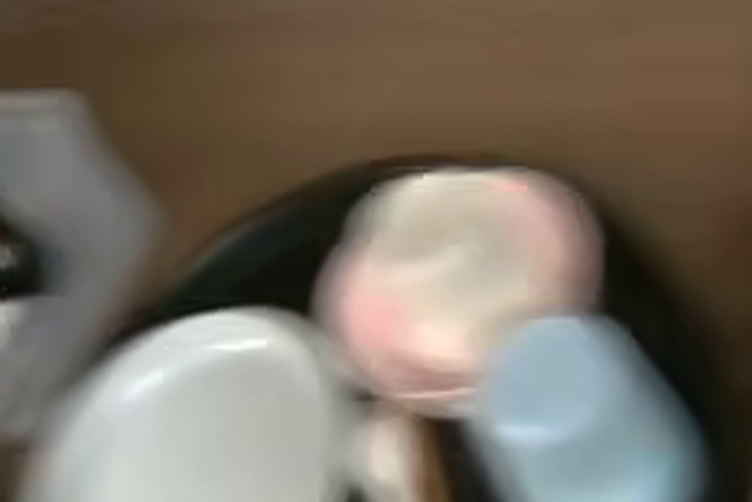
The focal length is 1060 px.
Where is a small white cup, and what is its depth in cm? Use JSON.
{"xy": [577, 425], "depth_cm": 37.8}
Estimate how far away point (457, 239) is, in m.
0.439
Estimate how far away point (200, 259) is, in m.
0.608
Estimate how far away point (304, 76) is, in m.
0.673
